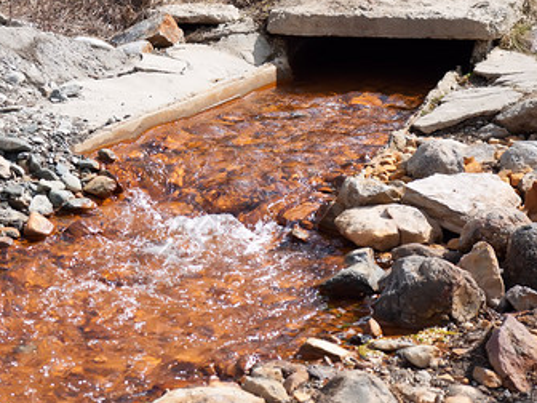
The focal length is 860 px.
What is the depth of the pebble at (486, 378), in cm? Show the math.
Edges: (472, 371), (501, 384)
Real size ≈ 13.3 cm
Size in pixels = sqrt((501 - 472)^2 + (384 - 371)^2) = 32 px
Depth = focal length * real size / size in pixels = 860 * 13.3 / 32 = 357.4 cm
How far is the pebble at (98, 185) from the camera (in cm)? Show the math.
Edges: (82, 186), (117, 186)
Real size ≈ 25.0 cm
Size in pixels = 117 - 82 = 35 px
Depth = focal length * real size / size in pixels = 860 * 25.0 / 35 = 614.3 cm
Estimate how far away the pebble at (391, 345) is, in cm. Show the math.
Edges: (368, 343), (414, 344)
Real size ≈ 21.8 cm
Size in pixels = sqrt((414 - 368)^2 + (344 - 343)^2) = 46 px
Depth = focal length * real size / size in pixels = 860 * 21.8 / 46 = 407.6 cm
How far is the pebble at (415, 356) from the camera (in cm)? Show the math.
Edges: (397, 353), (437, 353)
Real size ≈ 17.7 cm
Size in pixels = 437 - 397 = 40 px
Depth = focal length * real size / size in pixels = 860 * 17.7 / 40 = 380.6 cm
